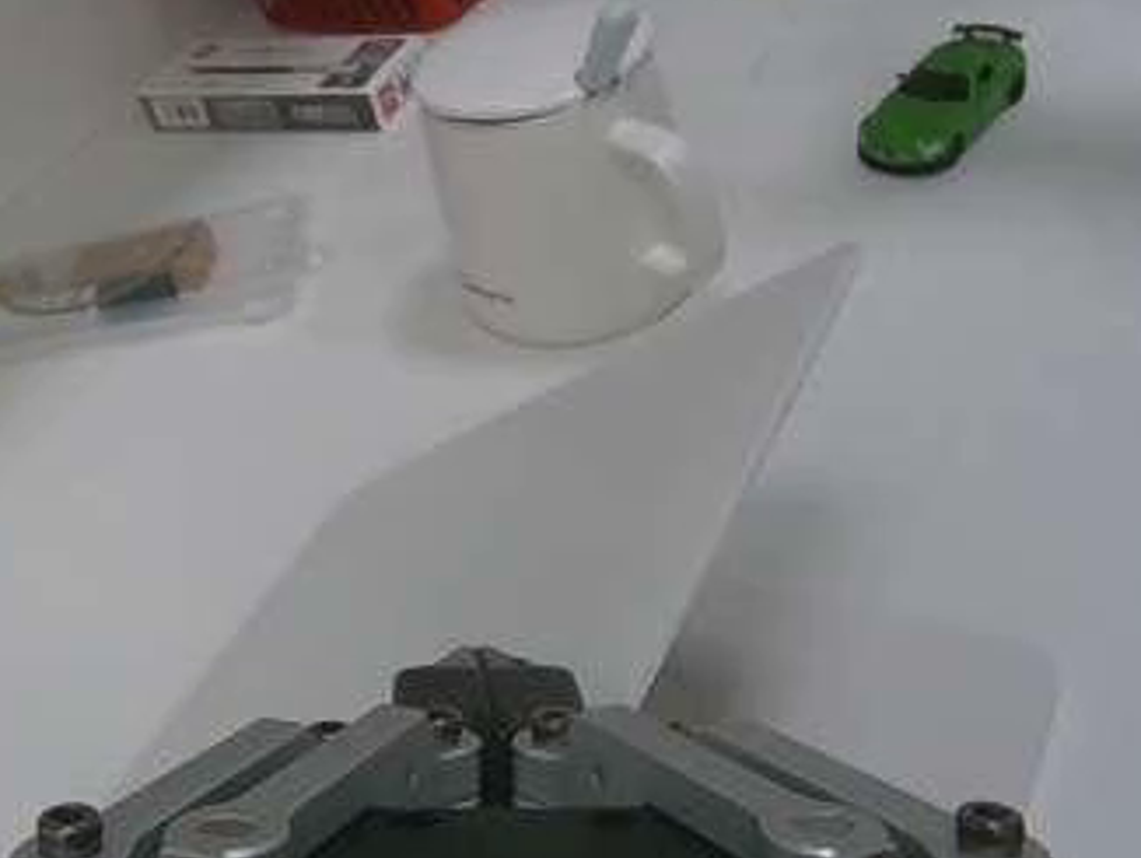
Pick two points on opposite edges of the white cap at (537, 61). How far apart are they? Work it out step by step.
Actual span ≈ 8.2 cm
Edges: (416, 71), (650, 52)
Span in pixels = √((650 − 416)² + (71 − 52)²) = 235 px
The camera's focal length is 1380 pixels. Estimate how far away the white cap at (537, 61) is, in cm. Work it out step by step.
Distance = focal length × actual span / span in pixels = 1380 × 8.2 / 235 = 48.2 cm
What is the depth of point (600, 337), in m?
0.492
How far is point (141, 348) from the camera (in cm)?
57.3
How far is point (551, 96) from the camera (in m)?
0.442
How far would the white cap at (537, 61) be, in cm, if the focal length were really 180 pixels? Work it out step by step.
Distance = focal length × actual span / span in pixels = 180 × 8.2 / 235 = 6.3 cm
